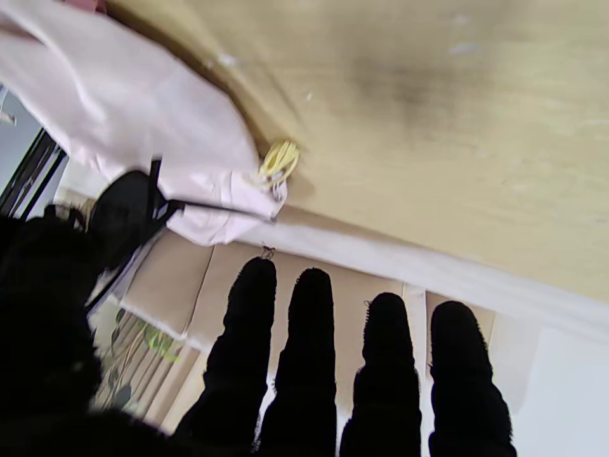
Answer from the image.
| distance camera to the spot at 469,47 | 181 mm. |
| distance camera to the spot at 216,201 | 553 mm. |
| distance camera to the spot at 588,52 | 156 mm. |
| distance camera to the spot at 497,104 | 209 mm. |
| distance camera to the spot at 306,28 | 220 mm. |
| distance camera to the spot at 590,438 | 372 mm. |
